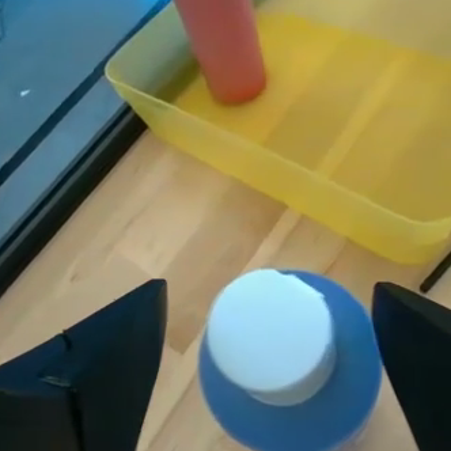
Considering only the red-labelled bottle seen at (238, 42) and the white cap seen at (271, 345), is the white cap seen at (271, 345) in the background or the foreground? Return JSON.
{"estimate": "the foreground"}
With only the camera's flash lighting them and equally reflective surfaces, which should I tell someone will look brighter, the red-labelled bottle seen at (238, 42) or the white cap seen at (271, 345)? Return JSON.
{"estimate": "the white cap"}
Cropping slivers off the image's upper edge, which object is lost sooner, the white cap seen at (271, 345) or the red-labelled bottle seen at (238, 42)? Return JSON.
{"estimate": "the red-labelled bottle"}
